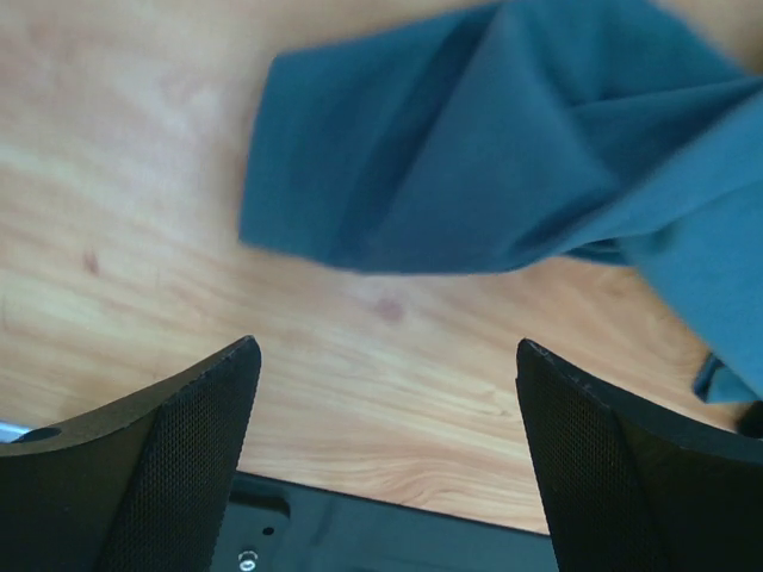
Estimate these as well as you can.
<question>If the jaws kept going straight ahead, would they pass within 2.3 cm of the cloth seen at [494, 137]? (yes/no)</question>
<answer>no</answer>
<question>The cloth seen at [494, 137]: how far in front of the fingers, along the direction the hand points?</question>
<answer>Estimated 6.4 cm.</answer>
